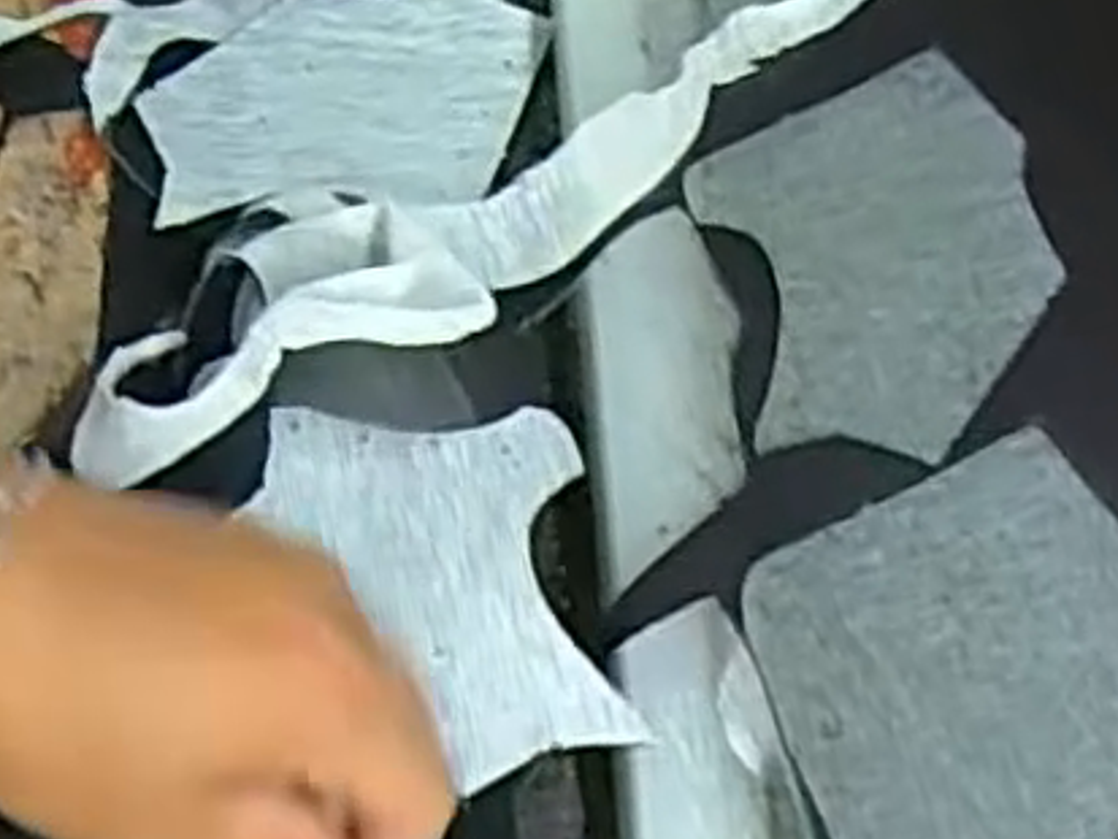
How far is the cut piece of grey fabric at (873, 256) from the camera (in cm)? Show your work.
Edge pixels: (825, 102), (938, 462)
Actual size: about 10.7 cm
Apparent size = sqrt((938 - 825)^2 + (462 - 102)^2) = 377 px
Focal length: about 1710 px
Depth = focal length * actual size / apparent size = 1710 * 10.7 / 377 = 48.5 cm
